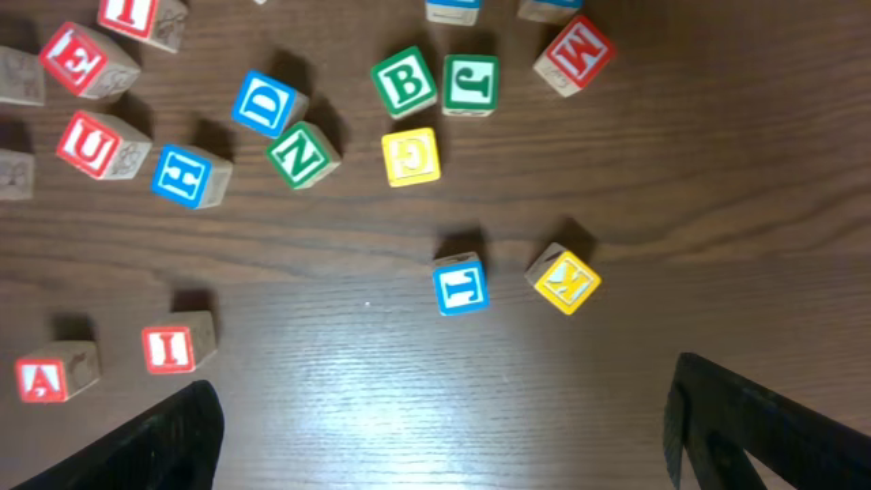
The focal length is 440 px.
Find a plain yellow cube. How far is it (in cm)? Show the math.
Pixel: (413, 164)
Edge pixels: (407, 131), (416, 183)
Size in pixels = √((416 − 407)² + (183 − 131)²) = 53 px
True size ≈ 3.0 cm
Distance = focal length × true size / size in pixels = 440 × 3.0 / 53 = 24.9 cm
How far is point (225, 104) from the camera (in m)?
0.282
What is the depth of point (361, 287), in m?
0.302
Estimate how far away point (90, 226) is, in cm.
29.5
